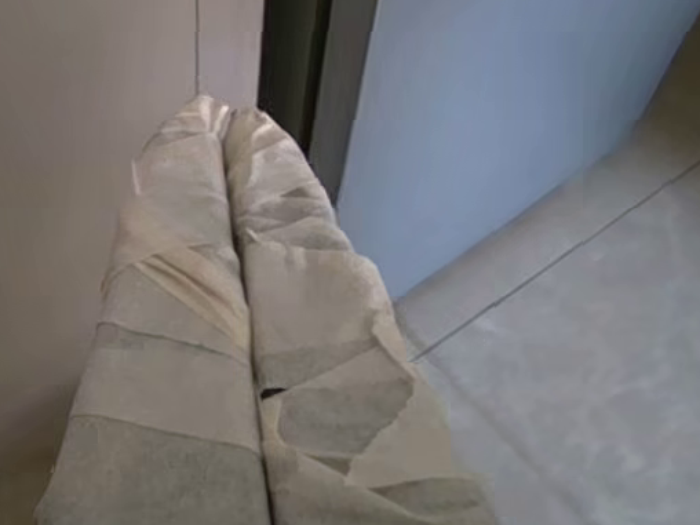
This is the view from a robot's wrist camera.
Next, the distance between the point at [451, 367] and the point at [623, 397].
[A] 151 centimeters
[B] 40 centimeters
[C] 77 centimeters
[D] 21 centimeters
=> [D] 21 centimeters
If I drew a straight line from the point at [188, 42] to the point at [476, 338], how long would it be?
[A] 17 centimeters
[B] 33 centimeters
[C] 66 centimeters
[D] 8 centimeters
=> [C] 66 centimeters
Is the point at [188, 42] or the point at [36, 3] the nearer one?
[A] the point at [188, 42]
[B] the point at [36, 3]
=> [B] the point at [36, 3]
Let me check the distance from the point at [558, 285] to the point at [346, 10].
[A] 378 centimeters
[B] 214 centimeters
[C] 121 centimeters
[D] 68 centimeters
=> [D] 68 centimeters
Which of the point at [346, 10] or the point at [558, 285] is the shorter distance from the camera?
[A] the point at [558, 285]
[B] the point at [346, 10]
=> [B] the point at [346, 10]
If I'm looking through this camera, how far away is the point at [451, 367]?
[A] 216 centimeters
[B] 390 centimeters
[C] 66 centimeters
[D] 120 centimeters
=> [D] 120 centimeters
Tell me the distance from the camera to the point at [476, 338].
[A] 81 centimeters
[B] 123 centimeters
=> [B] 123 centimeters
